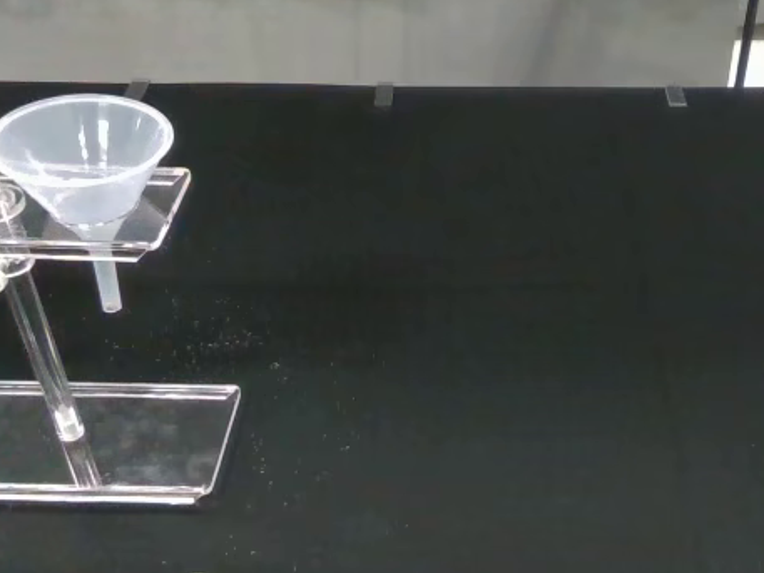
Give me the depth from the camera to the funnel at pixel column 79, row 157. 55.0 cm
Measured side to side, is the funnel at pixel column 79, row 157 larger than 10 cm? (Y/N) N
